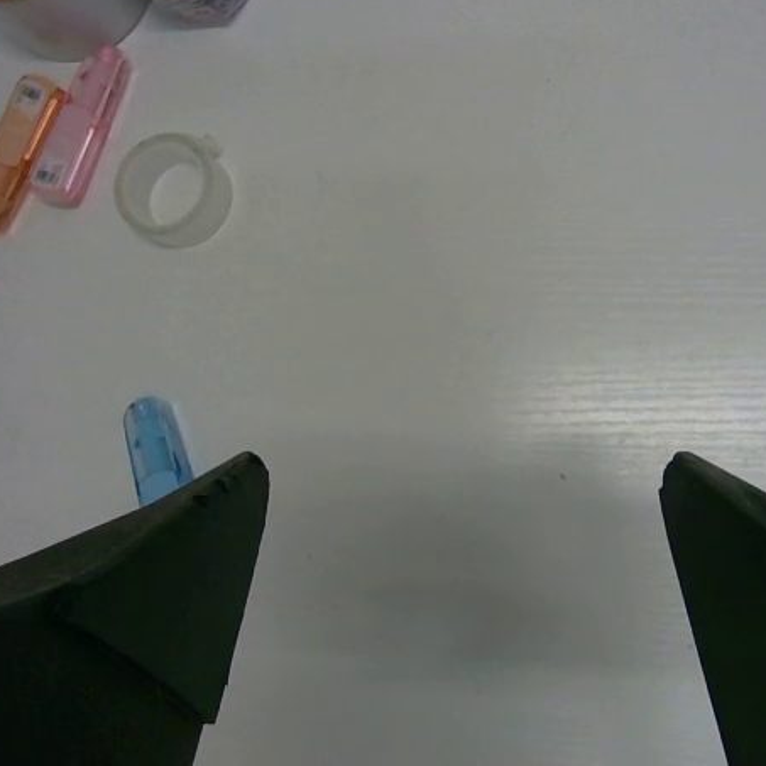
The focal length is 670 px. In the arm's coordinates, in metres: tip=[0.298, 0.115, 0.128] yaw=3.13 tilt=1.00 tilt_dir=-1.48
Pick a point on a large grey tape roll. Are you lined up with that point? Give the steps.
Large grey tape roll: at (85, 9)
Spot straight below the gripper: (515, 467)
Offset right in the picture ≈ -0.200 m
Offset up in the picture ≈ 0.218 m
Picture right, in the arm's axes = (cos(yaw), sin(yaw)) = (cos(3.13), sin(3.13)) = (-1.000, 0.012)
Picture up, in the arm's axes = (-sin(yaw), cos(yaw)) = (-0.012, -1.000)
Move = offset right × picture right + offset up × picture up = -0.200 × (-1.000, 0.012) + 0.218 × (-0.012, -1.000) = (0.197, -0.220) m
Target = tip + move = (0.298, 0.115) + (0.197, -0.220) = (0.495, -0.105) m
Length of the move = √(0.197² + (-0.220)²) = 0.295 m
Lined up (within 0.02 m)? 0.295 ≥ 0.02, so no
